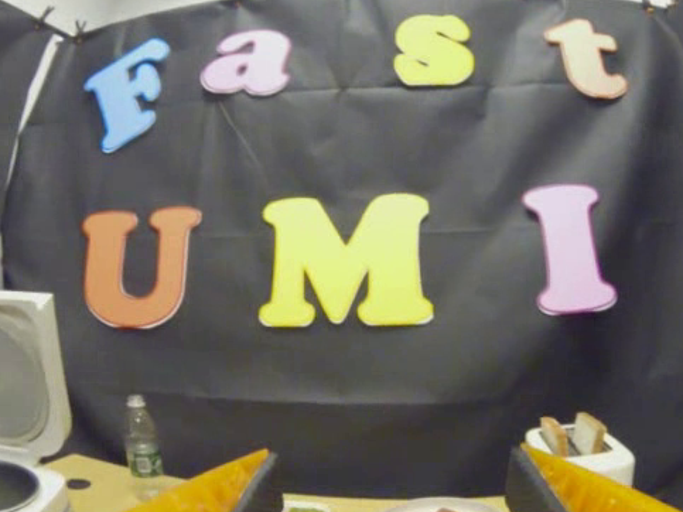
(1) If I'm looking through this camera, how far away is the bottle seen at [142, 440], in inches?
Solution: 26.9 in.
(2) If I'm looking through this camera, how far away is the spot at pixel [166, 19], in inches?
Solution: 46.7 in.
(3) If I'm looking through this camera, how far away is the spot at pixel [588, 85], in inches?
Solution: 39.5 in.
